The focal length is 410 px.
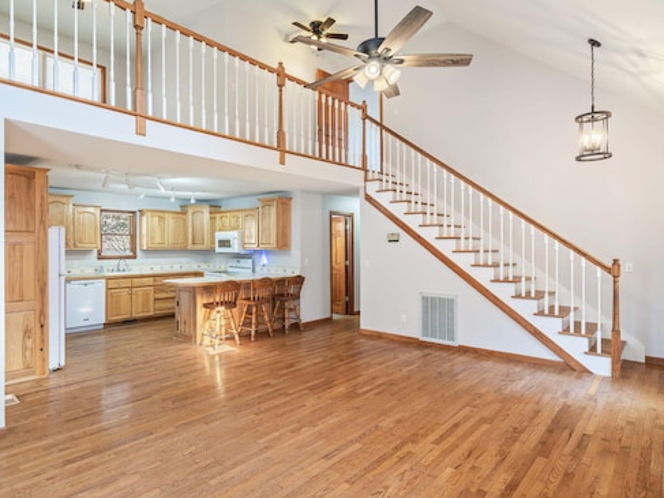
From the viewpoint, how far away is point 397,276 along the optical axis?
638 centimetres

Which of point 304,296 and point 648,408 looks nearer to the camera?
point 648,408

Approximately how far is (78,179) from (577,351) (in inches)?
279

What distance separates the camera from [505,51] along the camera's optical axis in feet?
20.6

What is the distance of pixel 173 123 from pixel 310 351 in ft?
11.0

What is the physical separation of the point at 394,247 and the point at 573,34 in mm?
3395

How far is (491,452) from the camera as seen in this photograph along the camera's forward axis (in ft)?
9.64

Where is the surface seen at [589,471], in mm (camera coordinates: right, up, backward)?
(1651, -1427, -2716)

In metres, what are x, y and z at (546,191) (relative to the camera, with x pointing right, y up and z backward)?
(3.01, 0.81, -5.92)

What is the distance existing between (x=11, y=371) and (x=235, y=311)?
9.76ft

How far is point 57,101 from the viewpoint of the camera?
3.21 meters

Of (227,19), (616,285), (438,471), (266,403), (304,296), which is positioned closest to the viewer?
(438,471)

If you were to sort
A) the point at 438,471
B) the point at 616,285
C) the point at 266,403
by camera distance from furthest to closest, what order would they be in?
the point at 616,285, the point at 266,403, the point at 438,471

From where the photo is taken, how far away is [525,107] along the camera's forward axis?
6090 millimetres

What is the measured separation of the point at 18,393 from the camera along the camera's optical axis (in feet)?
12.8

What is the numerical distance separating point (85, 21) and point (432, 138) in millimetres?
5752

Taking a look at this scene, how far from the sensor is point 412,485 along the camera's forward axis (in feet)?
8.27

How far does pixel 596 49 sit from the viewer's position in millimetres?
4125

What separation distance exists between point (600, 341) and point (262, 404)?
405 cm

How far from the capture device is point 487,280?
5.46 meters

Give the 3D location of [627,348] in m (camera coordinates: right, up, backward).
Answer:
(3.74, -1.26, -5.36)

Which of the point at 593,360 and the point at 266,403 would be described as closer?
the point at 266,403

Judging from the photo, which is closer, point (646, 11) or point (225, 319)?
point (646, 11)
